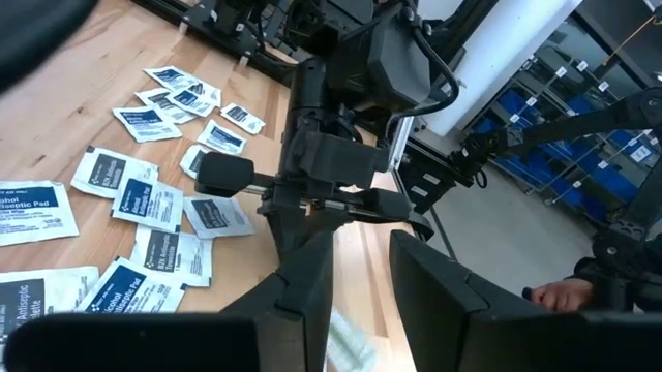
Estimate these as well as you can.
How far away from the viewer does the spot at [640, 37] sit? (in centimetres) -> 372.5 centimetres from the camera.
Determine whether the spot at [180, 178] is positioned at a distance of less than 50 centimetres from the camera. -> Yes.
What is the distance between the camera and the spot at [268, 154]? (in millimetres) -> It's about 424 millimetres away.
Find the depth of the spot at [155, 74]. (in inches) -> About 16.1 inches.
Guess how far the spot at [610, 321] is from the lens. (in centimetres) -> I'd say 3.5 centimetres.
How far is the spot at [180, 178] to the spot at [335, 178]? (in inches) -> Looks like 6.2 inches.
